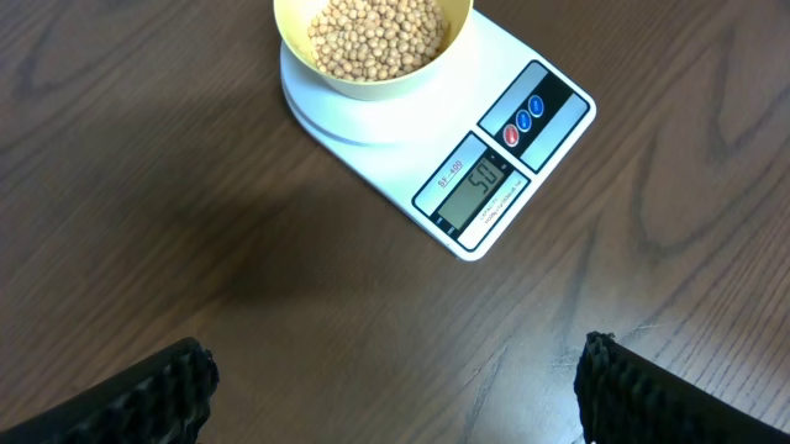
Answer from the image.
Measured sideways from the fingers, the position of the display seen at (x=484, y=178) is 6.1cm right.
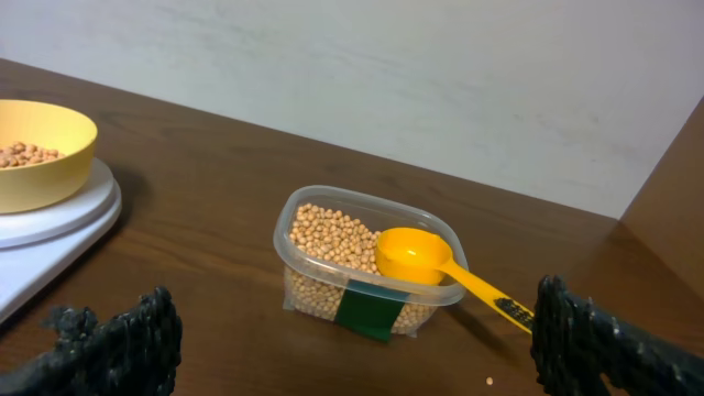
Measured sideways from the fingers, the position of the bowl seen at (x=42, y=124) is 27.4cm left.
